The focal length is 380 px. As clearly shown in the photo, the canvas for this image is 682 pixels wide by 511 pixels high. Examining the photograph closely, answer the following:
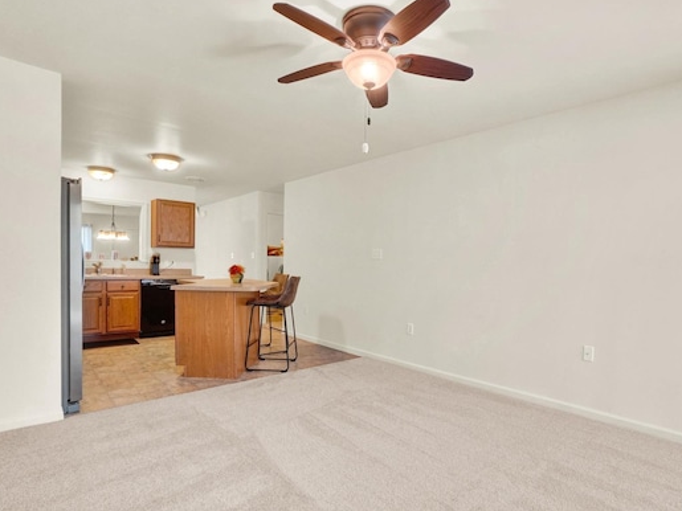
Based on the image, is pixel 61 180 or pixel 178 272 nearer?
pixel 61 180

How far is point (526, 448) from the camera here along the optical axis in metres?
2.34

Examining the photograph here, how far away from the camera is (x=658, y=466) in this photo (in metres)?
2.10

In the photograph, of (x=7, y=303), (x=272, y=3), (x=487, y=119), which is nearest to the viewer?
(x=272, y=3)

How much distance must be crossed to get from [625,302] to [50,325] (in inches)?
160

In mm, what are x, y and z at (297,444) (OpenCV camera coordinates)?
(-268, 1187, 2394)

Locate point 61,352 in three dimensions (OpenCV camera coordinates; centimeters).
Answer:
(-200, 70, 286)

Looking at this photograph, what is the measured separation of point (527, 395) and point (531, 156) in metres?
2.05

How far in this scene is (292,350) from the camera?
16.3 feet

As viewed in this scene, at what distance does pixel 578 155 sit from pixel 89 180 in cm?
621

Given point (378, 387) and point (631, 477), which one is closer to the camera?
point (631, 477)

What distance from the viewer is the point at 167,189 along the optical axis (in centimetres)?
631

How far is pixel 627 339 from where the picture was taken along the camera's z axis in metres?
2.64

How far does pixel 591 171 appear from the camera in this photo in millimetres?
2860

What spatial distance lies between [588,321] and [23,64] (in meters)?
4.36

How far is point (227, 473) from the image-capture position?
6.78 ft

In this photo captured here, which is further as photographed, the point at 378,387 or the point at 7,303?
the point at 378,387

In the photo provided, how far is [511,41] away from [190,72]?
6.70 ft

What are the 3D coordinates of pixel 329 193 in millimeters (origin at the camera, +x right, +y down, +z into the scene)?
(-150, -849, 5338)

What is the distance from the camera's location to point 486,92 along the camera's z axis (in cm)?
277

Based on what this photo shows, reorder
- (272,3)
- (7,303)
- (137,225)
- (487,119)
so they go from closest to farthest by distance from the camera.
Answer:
(272,3) → (7,303) → (487,119) → (137,225)

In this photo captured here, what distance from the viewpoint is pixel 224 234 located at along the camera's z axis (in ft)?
26.3

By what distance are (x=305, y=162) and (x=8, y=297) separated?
3.22 metres
